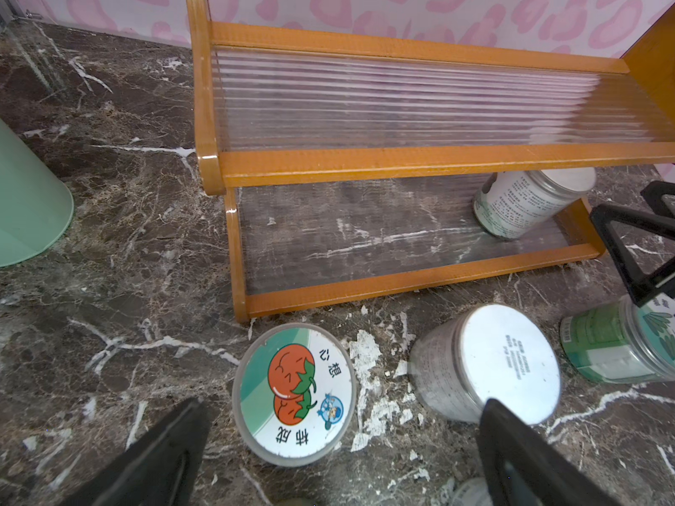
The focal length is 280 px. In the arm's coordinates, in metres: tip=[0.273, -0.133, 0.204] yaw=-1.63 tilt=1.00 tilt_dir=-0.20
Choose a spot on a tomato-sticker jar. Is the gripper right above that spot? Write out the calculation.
Tomato-sticker jar: pixel (295, 388)
Spot straight below the gripper: (307, 418)
Error right in the image ≈ -0.009 m
Error up in the image ≈ 0.016 m
Image right, in the arm's axes = (cos(yaw), sin(yaw)) = (cos(-1.63), sin(-1.63)) = (-0.059, -0.998)
Image up, in the arm's axes = (-sin(yaw), cos(yaw)) = (0.998, -0.059)
Move = error right × image right + error up × image up = -0.009 × (-0.059, -0.998) + 0.016 × (0.998, -0.059) = (0.016, 0.008) m
Target = tip + move = (0.273, -0.133) + (0.016, 0.008) = (0.289, -0.125) m
Distance to move = √(0.016² + 0.008²) = 0.018 m
Lined up (within 0.02 m)? 0.018 < 0.02, so yes
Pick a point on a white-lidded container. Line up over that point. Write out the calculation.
White-lidded container: pixel (486, 355)
Spot straight below the gripper: (307, 418)
Error right in the image ≈ 0.131 m
Error up in the image ≈ 0.039 m
Image right, in the arm's axes = (cos(yaw), sin(yaw)) = (cos(-1.63), sin(-1.63)) = (-0.059, -0.998)
Image up, in the arm's axes = (-sin(yaw), cos(yaw)) = (0.998, -0.059)
Move = error right × image right + error up × image up = 0.131 × (-0.059, -0.998) + 0.039 × (0.998, -0.059) = (0.031, -0.133) m
Target = tip + move = (0.273, -0.133) + (0.031, -0.133) = (0.304, -0.266) m
Distance to move = √(0.031² + (-0.133)²) = 0.137 m
Lined up already (within 0.02 m)? 0.137 ≥ 0.02, so no
